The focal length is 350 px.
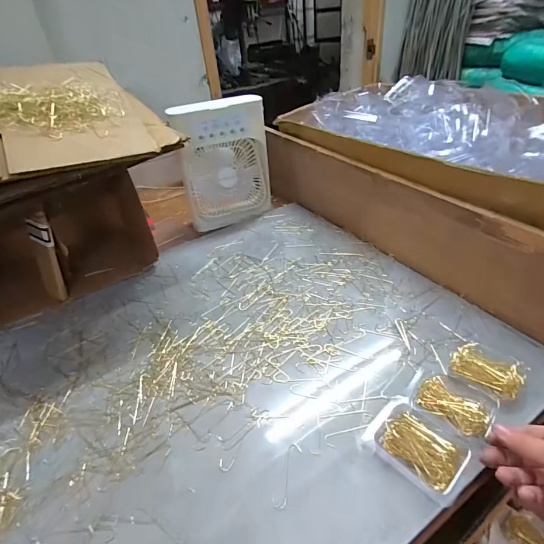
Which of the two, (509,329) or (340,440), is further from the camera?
(509,329)

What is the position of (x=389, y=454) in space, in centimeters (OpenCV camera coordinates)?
(11.8, 18.4, 35.3)

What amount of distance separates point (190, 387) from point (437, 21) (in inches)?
58.62

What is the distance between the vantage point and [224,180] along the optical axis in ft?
2.570

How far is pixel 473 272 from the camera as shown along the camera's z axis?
531mm

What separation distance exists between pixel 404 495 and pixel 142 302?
463mm

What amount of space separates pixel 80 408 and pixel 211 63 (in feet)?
3.182

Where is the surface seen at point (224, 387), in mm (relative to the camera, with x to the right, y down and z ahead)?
(-60, 147, 444)

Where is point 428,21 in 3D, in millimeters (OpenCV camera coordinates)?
(565, -906, 1274)

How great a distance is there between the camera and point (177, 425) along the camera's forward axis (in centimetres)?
40.9

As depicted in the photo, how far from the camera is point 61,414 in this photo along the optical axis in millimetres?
431

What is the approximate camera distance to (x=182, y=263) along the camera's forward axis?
693mm

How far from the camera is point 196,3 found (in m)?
0.917

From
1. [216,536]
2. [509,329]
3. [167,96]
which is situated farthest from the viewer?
[167,96]

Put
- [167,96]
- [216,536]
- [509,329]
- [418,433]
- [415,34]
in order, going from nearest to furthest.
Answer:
[216,536] → [418,433] → [509,329] → [167,96] → [415,34]

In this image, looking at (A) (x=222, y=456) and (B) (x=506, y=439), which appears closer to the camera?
(B) (x=506, y=439)

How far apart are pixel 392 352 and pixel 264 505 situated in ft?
0.797

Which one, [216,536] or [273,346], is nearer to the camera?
[216,536]

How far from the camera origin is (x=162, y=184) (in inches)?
43.19

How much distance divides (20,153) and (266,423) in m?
0.436

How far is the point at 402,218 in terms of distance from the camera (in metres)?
0.603

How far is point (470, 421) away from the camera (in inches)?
14.50

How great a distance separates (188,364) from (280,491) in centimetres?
20.0
